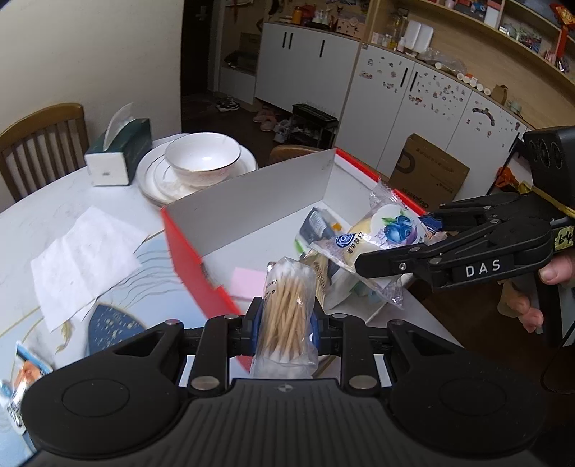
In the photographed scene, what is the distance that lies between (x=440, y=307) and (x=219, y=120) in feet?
7.795

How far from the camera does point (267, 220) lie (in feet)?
1.337

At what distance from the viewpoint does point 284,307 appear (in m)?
0.126

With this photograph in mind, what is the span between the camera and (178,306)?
0.999 feet

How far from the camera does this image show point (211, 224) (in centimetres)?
32.9

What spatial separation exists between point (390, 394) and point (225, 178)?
0.408m

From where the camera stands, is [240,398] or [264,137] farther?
[264,137]

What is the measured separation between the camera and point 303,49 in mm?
1786

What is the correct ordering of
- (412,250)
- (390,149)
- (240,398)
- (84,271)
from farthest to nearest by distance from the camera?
(390,149) > (84,271) > (412,250) > (240,398)

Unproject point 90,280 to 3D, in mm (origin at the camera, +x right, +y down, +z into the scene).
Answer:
(-266, 56, 295)

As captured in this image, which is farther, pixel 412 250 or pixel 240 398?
pixel 412 250

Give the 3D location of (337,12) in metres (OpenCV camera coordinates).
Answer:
(0.451, -1.925, 1.642)

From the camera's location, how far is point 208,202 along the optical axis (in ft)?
0.993

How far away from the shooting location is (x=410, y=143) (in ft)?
4.925

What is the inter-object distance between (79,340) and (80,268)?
11.0 centimetres

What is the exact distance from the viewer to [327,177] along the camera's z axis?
44.2 cm

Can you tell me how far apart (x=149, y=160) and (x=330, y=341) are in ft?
1.440

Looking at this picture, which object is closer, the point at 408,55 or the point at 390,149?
the point at 408,55

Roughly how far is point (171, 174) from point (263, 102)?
7.964 feet

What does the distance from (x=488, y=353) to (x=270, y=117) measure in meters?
2.536

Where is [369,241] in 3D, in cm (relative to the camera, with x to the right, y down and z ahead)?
(6.1, 0.1, 18.9)

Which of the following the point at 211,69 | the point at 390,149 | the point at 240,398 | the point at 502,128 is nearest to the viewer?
the point at 240,398

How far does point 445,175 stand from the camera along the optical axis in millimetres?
1440
